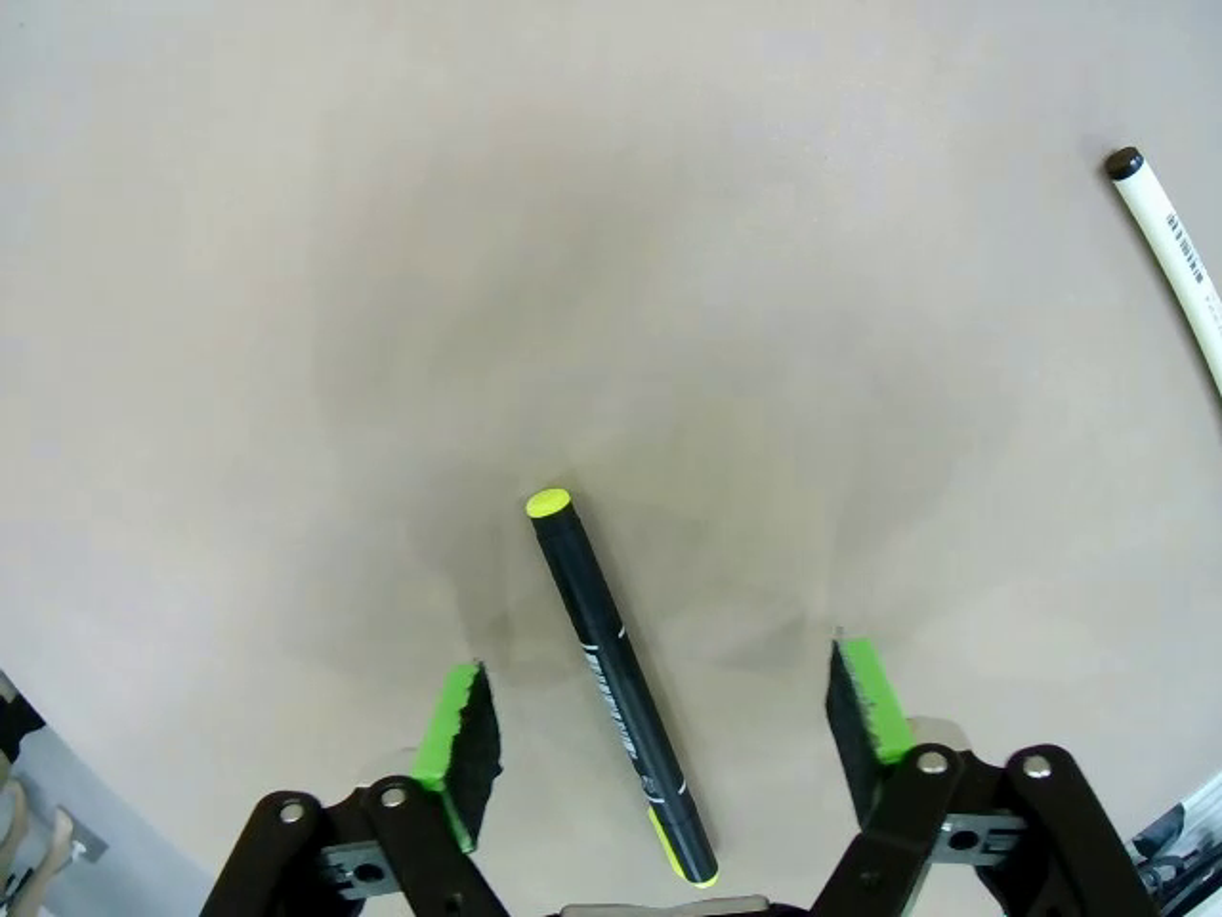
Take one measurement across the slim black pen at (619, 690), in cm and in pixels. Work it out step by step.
Real span ≈ 1.0 cm
Edge pixels: (603, 697), (646, 680)
Span in pixels = √((646 − 603)² + (697 − 680)²) = 46 px
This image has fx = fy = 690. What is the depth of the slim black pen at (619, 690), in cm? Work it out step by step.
Distance from the camera = focal length × real span ÷ span in pixels = 690 × 1.0 ÷ 46 = 15.0 cm
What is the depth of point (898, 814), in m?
0.084
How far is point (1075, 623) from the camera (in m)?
0.155
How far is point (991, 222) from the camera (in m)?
0.120
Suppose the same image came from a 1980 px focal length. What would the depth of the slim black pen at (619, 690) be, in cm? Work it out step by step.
Distance from the camera = focal length × real span ÷ span in pixels = 1980 × 1.0 ÷ 46 = 43.0 cm
